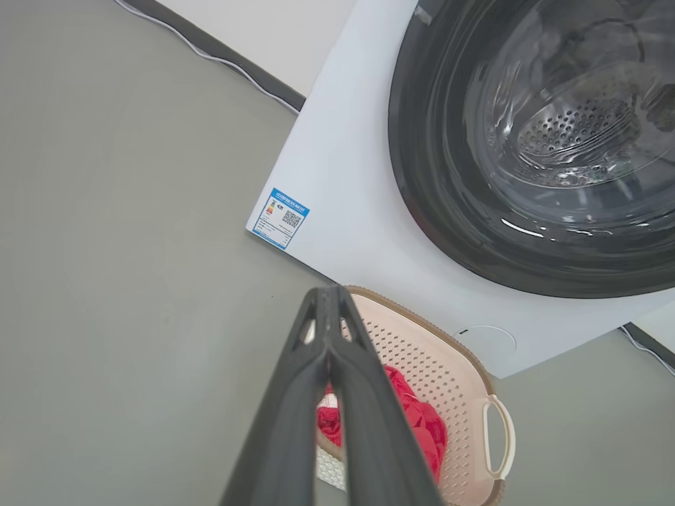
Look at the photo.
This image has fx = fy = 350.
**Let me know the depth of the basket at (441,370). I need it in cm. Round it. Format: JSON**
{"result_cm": 54}

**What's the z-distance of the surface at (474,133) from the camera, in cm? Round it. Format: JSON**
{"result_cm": 44}

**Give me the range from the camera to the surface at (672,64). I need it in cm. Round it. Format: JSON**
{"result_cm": 36}

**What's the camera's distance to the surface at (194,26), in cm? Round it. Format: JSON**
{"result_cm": 92}

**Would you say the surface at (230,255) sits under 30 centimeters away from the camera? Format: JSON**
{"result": false}

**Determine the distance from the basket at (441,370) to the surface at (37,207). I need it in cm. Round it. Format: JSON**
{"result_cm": 61}

